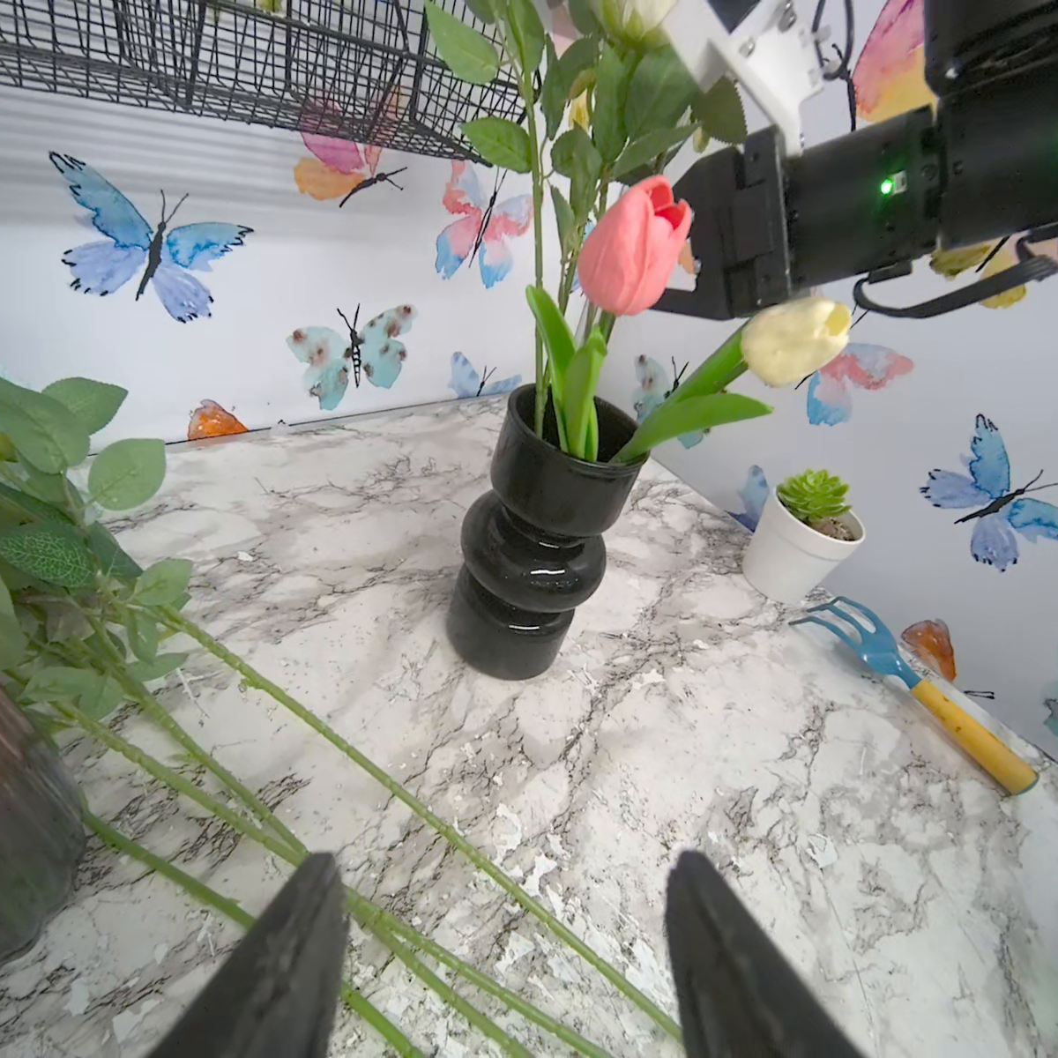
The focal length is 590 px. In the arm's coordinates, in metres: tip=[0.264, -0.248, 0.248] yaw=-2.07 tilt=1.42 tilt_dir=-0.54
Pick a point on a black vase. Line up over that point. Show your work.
Black vase: pixel (534, 568)
Spot straight below the gripper: below the image
Error right in the image ≈ 0.061 m
Error up in the image ≈ 0.251 m
Image right, in the arm's axes = (cos(yaw), sin(yaw)) = (cos(-2.07), sin(-2.07)) = (-0.479, -0.878)
Image up, in the arm's axes = (-sin(yaw), cos(yaw)) = (0.878, -0.479)
Move = error right × image right + error up × image up = 0.061 × (-0.479, -0.878) + 0.251 × (0.878, -0.479) = (0.191, -0.174) m
Target = tip + move = (0.264, -0.248) + (0.191, -0.174) = (0.455, -0.422) m
Distance to move = √(0.191² + (-0.174)²) = 0.258 m
Lined up before the move (within 0.02 m)? 0.258 ≥ 0.02, so no
